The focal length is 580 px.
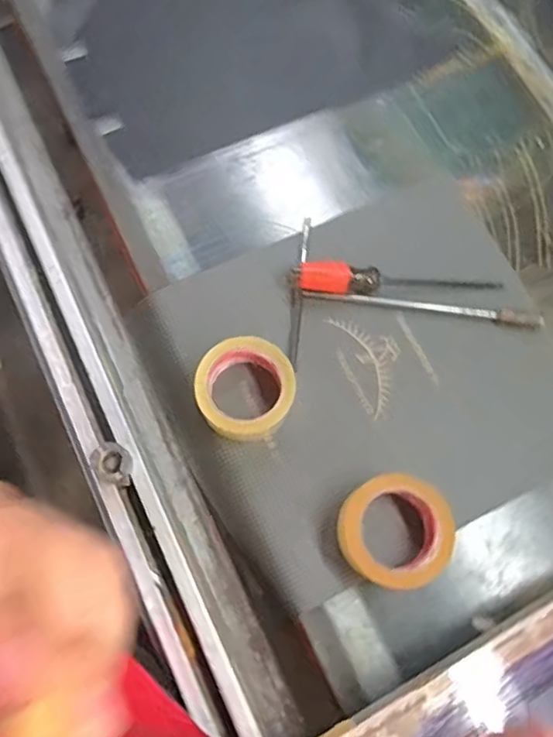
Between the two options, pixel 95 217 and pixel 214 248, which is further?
pixel 95 217

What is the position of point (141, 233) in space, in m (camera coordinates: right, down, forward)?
(-0.161, -0.161, 0.689)

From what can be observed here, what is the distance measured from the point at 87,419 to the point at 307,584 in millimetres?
286

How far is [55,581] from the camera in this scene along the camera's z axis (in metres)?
0.161

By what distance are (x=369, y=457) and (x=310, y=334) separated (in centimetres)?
15.4

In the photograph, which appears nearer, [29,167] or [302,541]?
[302,541]

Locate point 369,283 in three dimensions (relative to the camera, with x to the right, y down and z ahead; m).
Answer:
(0.107, -0.097, 0.661)

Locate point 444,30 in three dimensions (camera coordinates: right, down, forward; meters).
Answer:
(0.228, -0.460, 0.787)

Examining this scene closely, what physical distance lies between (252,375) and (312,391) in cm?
7.1

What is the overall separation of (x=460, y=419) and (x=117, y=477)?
37.2cm

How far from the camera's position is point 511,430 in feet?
2.073

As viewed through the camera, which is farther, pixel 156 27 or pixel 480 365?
pixel 156 27

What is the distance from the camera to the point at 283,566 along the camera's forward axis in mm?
615

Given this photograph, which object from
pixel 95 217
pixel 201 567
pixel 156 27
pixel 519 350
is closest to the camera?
pixel 201 567

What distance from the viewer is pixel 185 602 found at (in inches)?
22.27

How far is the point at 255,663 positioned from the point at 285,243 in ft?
1.494

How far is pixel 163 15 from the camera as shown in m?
0.783

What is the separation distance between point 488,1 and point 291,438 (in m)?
0.655

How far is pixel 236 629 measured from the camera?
571 mm

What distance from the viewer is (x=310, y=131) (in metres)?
0.740

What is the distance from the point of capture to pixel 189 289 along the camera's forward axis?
67.4cm

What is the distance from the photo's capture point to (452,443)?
0.639 m

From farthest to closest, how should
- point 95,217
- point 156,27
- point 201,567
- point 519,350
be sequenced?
point 95,217 > point 156,27 > point 519,350 > point 201,567
